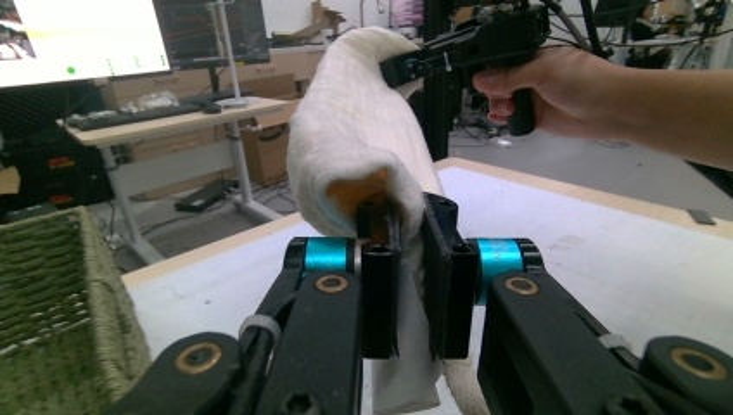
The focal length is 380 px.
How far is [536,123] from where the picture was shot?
13.76 inches

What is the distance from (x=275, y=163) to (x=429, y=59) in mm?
2362

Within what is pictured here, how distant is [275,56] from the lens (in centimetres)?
273.7

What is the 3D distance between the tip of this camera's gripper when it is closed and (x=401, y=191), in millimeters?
15

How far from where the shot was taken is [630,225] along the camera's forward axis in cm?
49.3

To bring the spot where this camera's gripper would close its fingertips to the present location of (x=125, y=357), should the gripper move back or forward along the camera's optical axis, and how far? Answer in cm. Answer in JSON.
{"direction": "forward", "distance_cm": 8.6}

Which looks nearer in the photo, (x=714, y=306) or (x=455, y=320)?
(x=455, y=320)

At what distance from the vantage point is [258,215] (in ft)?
6.73

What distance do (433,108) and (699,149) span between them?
1.33m

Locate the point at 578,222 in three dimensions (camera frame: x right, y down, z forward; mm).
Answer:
(287, 20, 507)

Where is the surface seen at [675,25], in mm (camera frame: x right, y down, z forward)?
(2874, -1704, 3476)

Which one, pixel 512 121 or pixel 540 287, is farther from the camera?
pixel 512 121

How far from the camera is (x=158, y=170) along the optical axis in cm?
177.8

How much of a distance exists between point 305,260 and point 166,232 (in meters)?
2.21

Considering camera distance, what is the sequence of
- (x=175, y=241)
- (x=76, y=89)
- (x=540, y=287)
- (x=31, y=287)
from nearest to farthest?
(x=540, y=287)
(x=31, y=287)
(x=76, y=89)
(x=175, y=241)

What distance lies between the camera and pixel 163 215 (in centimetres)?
223.0

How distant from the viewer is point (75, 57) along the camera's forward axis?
1385mm

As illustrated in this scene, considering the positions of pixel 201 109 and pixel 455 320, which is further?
pixel 201 109

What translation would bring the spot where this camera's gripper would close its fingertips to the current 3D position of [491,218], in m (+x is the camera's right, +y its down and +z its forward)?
(0.168, 0.008, 0.418)

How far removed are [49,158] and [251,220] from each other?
4.189 ft

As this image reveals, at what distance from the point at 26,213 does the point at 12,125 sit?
1.08 m

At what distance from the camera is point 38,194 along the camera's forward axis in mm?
2220

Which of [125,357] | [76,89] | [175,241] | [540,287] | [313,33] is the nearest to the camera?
[540,287]

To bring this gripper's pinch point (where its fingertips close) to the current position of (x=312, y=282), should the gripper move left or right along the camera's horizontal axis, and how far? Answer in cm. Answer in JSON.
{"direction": "left", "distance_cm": 2.0}

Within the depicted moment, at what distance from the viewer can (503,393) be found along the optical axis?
0.235 ft

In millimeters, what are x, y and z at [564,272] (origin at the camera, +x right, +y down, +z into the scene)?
(215, 70, 407)

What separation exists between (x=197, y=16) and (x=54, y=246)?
5.192 ft
